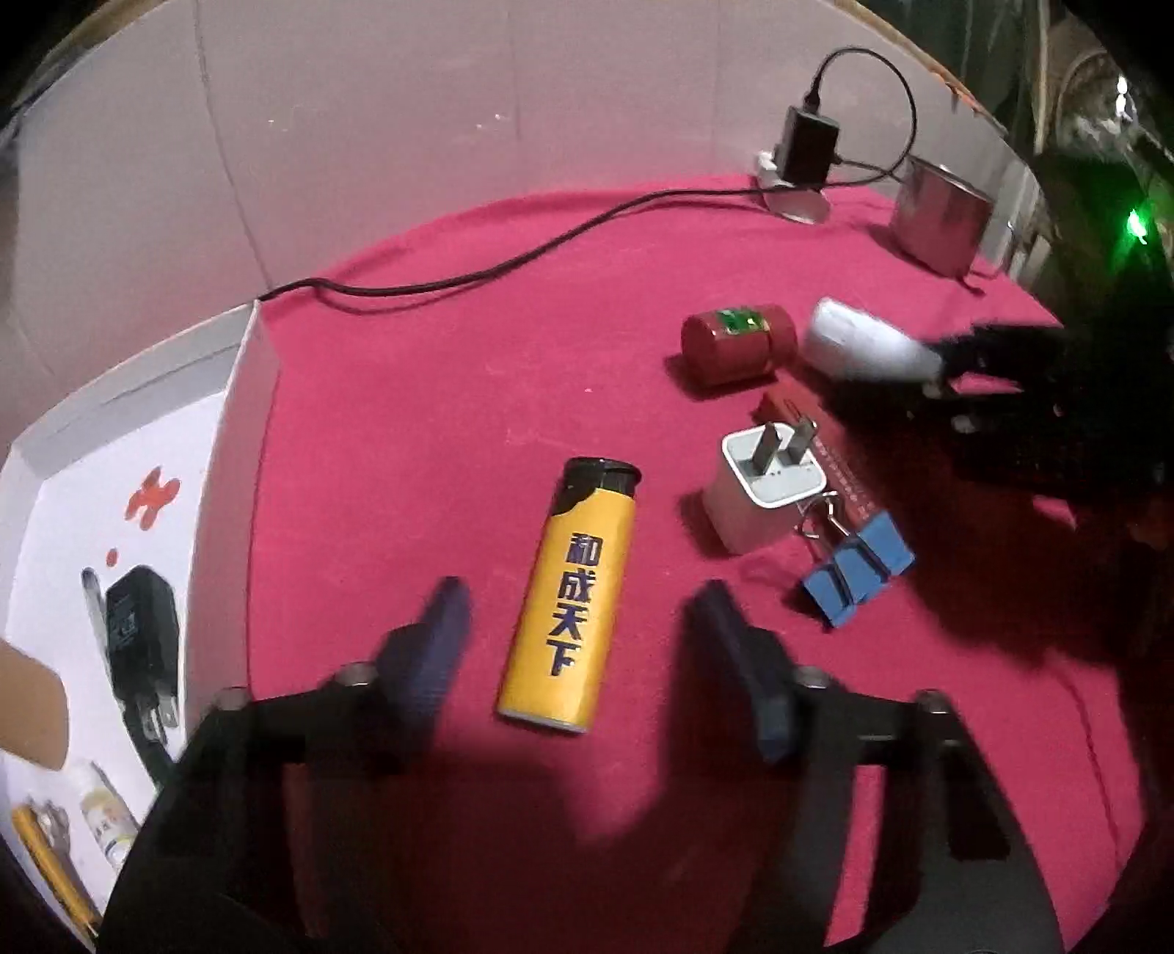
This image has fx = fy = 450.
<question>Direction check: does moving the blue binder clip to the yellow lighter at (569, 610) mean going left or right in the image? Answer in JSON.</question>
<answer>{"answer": "left"}</answer>
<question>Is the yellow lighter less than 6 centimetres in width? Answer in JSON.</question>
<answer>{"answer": true}</answer>
